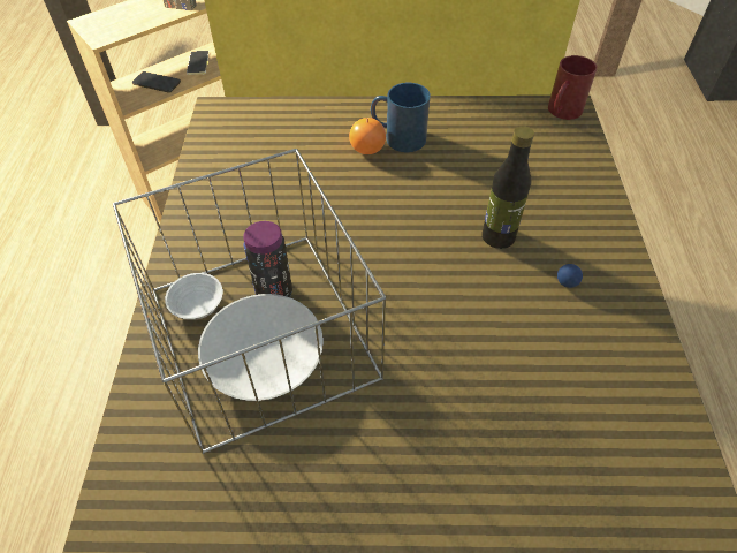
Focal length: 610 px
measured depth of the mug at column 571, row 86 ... 1247 mm
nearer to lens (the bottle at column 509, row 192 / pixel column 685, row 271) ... the bottle at column 509, row 192
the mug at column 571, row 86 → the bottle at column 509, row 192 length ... 412 mm
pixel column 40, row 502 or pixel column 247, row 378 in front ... pixel column 247, row 378
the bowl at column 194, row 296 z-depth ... 1014 mm
